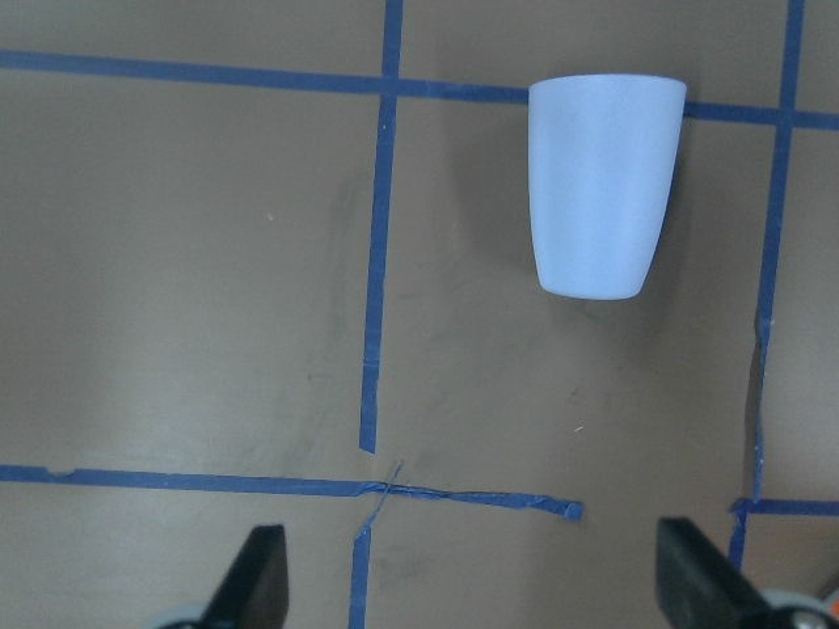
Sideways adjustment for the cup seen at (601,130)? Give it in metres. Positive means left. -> -0.073
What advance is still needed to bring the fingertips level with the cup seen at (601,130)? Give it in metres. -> 0.151
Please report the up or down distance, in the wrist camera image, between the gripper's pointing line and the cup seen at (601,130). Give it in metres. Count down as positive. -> -0.133
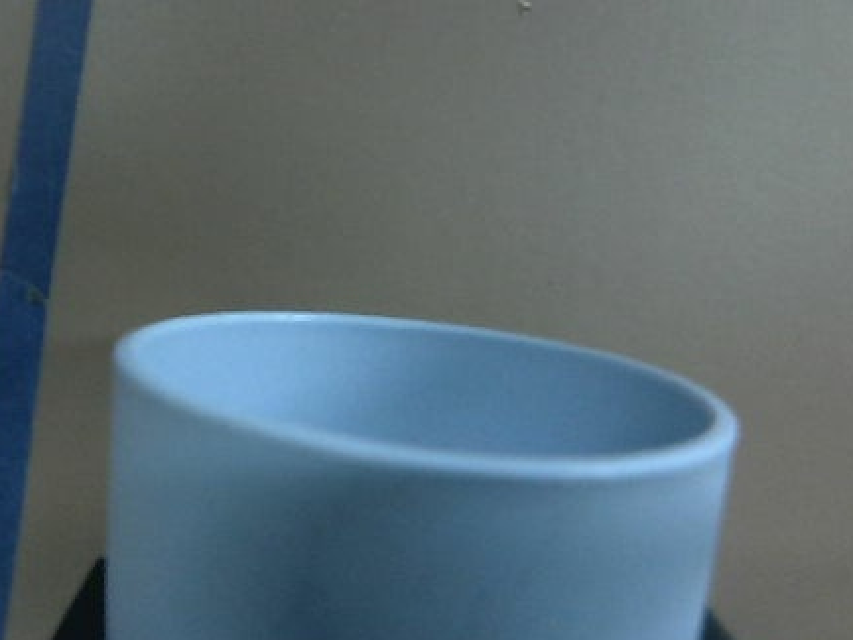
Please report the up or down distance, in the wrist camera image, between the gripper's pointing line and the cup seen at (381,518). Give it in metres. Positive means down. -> -0.038
